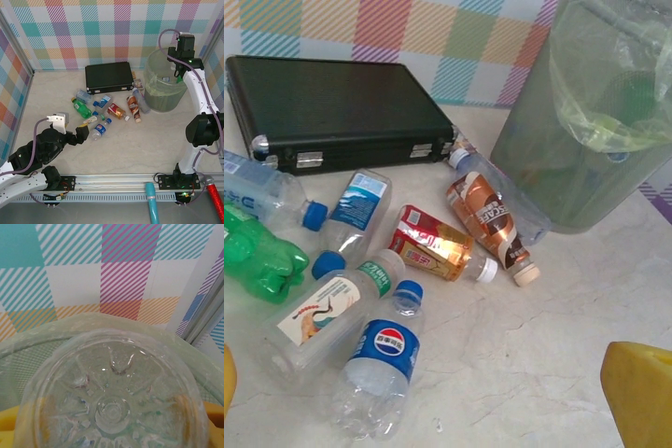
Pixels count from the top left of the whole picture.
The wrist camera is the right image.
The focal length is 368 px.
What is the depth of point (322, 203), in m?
0.47
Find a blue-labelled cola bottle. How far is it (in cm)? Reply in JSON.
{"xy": [381, 359], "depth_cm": 30.0}
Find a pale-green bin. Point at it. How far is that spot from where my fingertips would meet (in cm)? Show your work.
Where the fingertips would meet: pixel (417, 363), depth ≈ 9.3 cm
Pale-green bin: pixel (607, 159), depth ≈ 45.4 cm
Ahead = object depth - fingertip depth = 45.4 - 9.3 = 36.1 cm
Right of the fingertips ≈ 23.9 cm
Down from the fingertips ≈ -11.8 cm
Distance = √(ahead² + right² + down²) = √(36.1² + 23.9² + (-11.8)²) = 44.9 cm
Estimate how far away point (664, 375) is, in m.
0.07
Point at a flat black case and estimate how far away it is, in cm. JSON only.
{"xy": [336, 112], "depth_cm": 49.9}
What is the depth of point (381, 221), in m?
0.46
